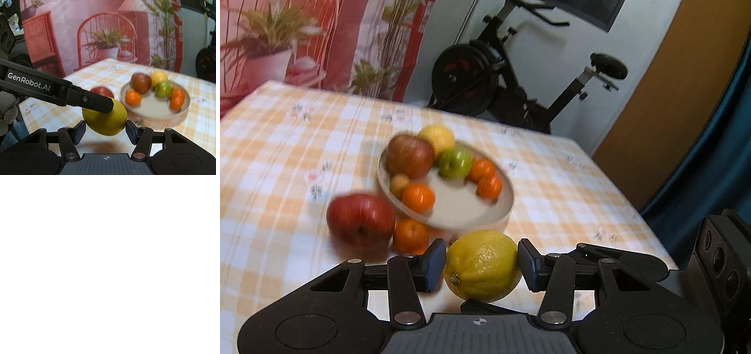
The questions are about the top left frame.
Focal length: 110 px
distance from camera to pixel [34, 136], in inches? 2.7 in
the depth at the printed backdrop near [104, 26], in inches? 26.3 in
Depth-wise, which is further back, pixel [137, 2] or pixel [73, 140]? pixel [137, 2]
What's the camera depth reading for pixel [124, 10], in inches? 25.2 in
